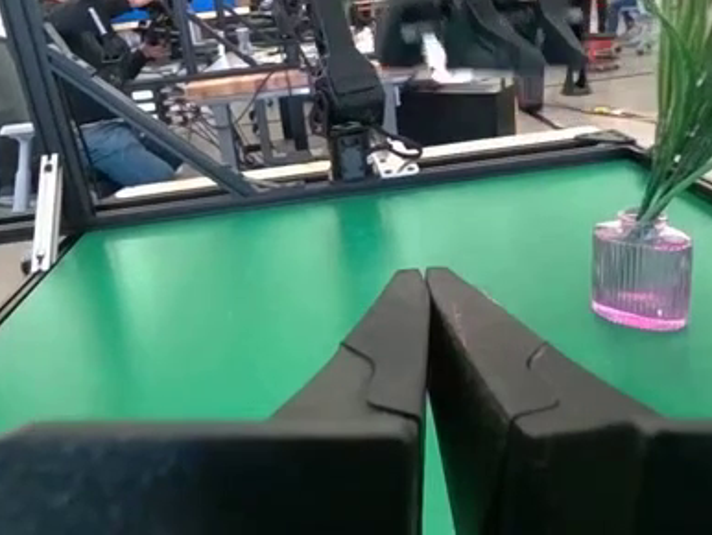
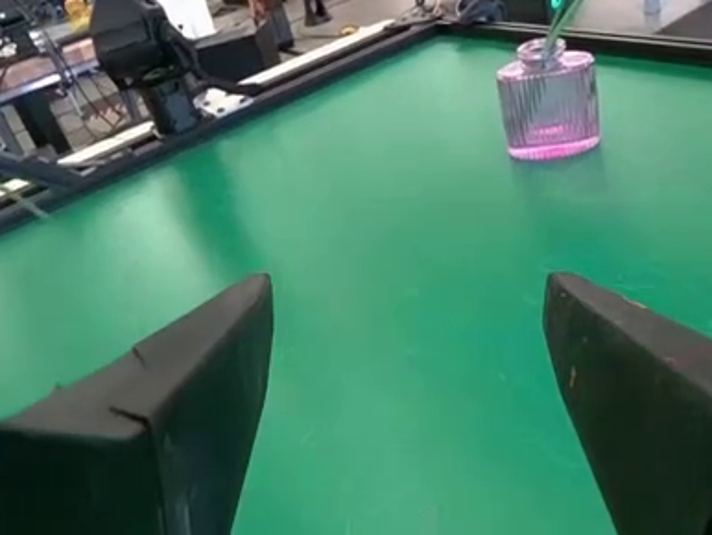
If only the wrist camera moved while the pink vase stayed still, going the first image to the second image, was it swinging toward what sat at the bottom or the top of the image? the bottom
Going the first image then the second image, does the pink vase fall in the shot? no
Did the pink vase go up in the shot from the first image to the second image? yes
